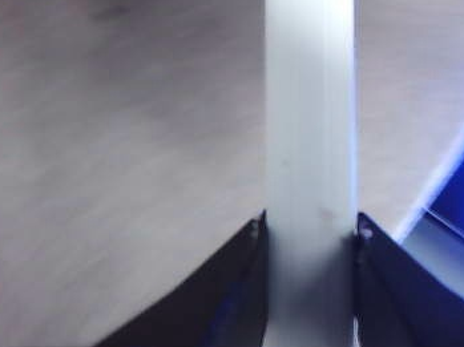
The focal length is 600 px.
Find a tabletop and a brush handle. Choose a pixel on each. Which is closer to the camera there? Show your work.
Tabletop: pixel (49, 59), depth ≈ 25.9 cm
Brush handle: pixel (307, 59), depth ≈ 11.4 cm
Compare the depths: 11.4 < 25.9
Answer: brush handle
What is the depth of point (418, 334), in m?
0.082
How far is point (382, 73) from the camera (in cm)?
25.2
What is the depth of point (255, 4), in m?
0.251
